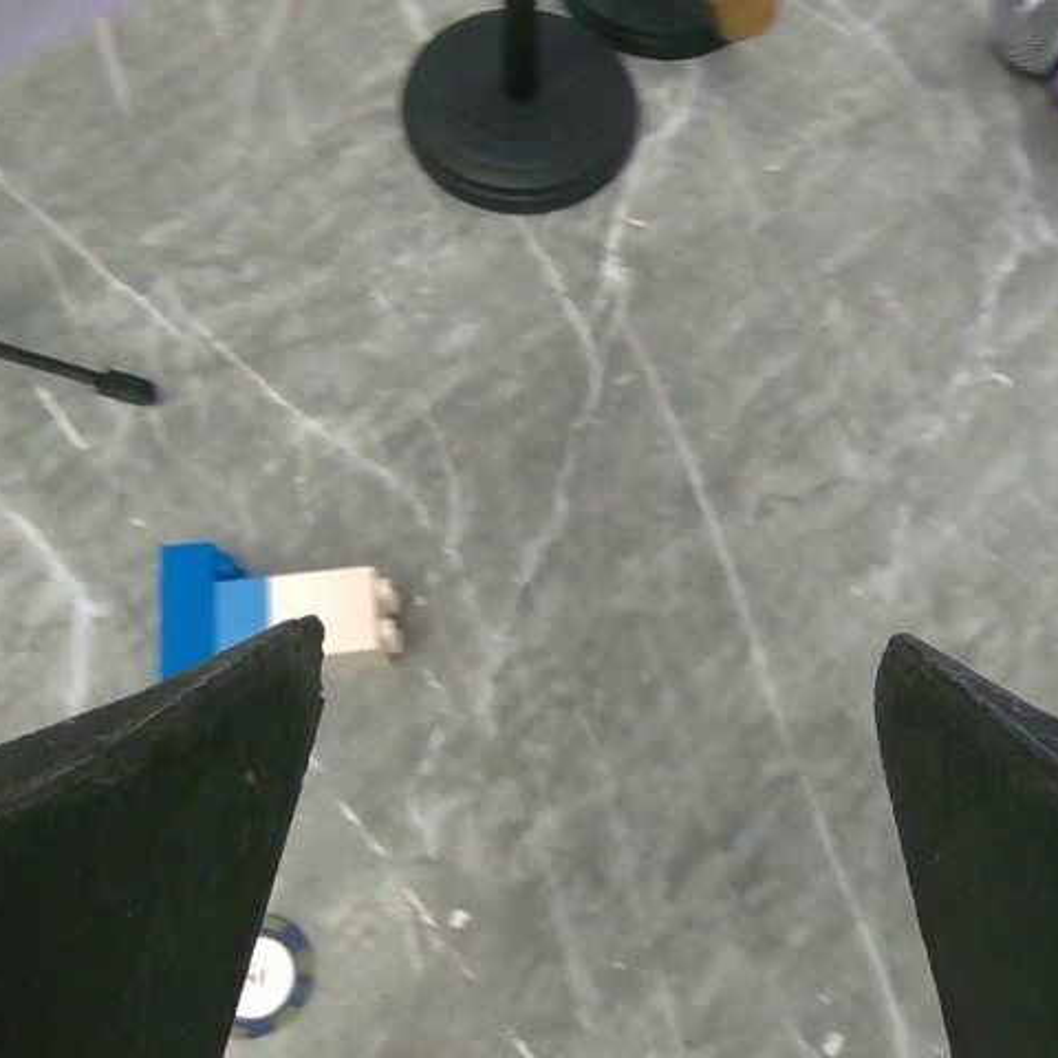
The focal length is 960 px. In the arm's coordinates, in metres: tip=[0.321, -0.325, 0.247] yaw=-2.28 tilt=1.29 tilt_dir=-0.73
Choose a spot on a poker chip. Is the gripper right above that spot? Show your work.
Poker chip: at (276, 975)
Where the gripper would land: (567, 814)
Gap right in the picture ≈ -0.101 m
Gap up in the picture ≈ -0.058 m
Picture right, in the arm's axes = (cos(yaw), sin(yaw)) = (cos(-2.28), sin(-2.28)) = (-0.651, -0.759)
Picture up, in the arm's axes = (-sin(yaw), cos(yaw)) = (0.759, -0.651)
Move = gap right × picture right + gap up × picture up = -0.101 × (-0.651, -0.759) + (-0.058) × (0.759, -0.651) = (0.022, 0.114) m
New position = tip + move = (0.321, -0.325) + (0.022, 0.114) = (0.343, -0.211) m
Length of the move = √(0.022² + 0.114²) = 0.116 m
Lined up (within 0.02 m)? 0.116 ≥ 0.02, so no
